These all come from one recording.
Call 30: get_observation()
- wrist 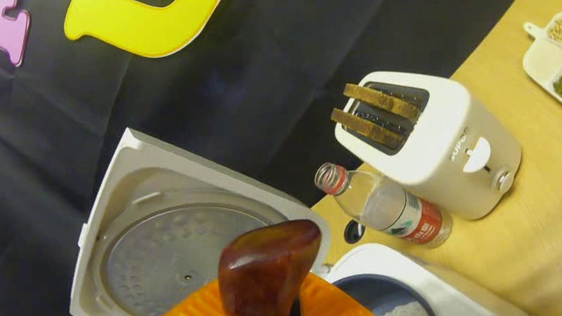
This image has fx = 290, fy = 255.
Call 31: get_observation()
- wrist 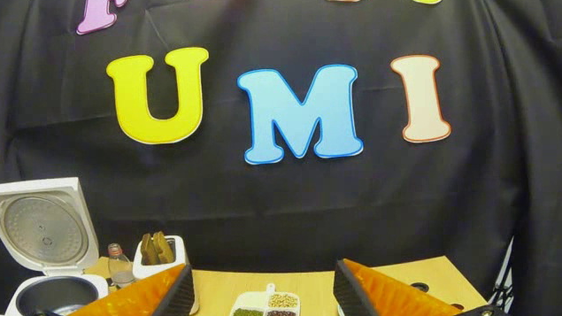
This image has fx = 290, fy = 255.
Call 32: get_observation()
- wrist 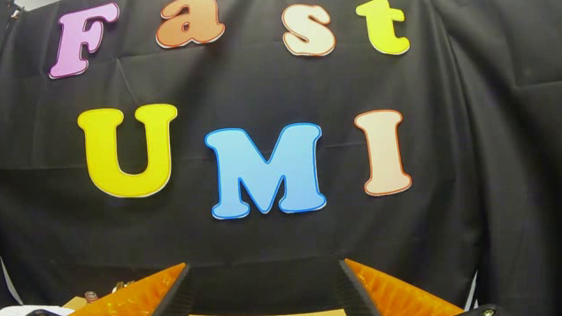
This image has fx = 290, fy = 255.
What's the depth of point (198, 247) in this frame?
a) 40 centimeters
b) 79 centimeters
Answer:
b
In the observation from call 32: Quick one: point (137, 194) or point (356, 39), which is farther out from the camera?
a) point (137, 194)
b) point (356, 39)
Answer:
b
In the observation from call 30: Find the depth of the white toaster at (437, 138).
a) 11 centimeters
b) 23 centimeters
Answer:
b
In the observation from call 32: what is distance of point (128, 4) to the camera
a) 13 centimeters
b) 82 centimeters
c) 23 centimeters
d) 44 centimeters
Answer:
b
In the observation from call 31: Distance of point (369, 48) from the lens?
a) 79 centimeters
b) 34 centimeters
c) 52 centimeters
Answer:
a
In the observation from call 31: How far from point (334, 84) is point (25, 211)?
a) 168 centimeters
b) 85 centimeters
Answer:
b
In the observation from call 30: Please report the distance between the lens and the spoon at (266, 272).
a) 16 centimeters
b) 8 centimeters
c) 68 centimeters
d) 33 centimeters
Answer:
b
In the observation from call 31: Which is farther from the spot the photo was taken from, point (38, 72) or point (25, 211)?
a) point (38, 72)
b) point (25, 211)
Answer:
a
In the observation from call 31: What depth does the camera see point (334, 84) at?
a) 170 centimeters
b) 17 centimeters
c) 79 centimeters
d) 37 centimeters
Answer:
c
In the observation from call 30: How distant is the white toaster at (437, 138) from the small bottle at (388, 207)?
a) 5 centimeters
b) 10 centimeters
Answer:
b
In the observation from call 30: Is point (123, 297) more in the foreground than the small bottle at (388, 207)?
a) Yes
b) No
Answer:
a
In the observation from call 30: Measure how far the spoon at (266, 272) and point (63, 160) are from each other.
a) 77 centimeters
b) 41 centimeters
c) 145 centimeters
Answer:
a
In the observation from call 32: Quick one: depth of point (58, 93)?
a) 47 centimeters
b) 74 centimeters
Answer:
b
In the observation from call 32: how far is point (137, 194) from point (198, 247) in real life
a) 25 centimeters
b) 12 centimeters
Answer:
a
